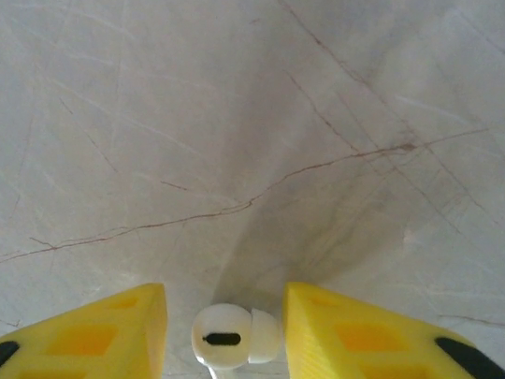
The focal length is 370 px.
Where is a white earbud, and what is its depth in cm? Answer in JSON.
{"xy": [233, 337], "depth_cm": 9.3}
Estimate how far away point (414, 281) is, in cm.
8.6
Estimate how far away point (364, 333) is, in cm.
7.1
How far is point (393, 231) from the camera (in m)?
0.083
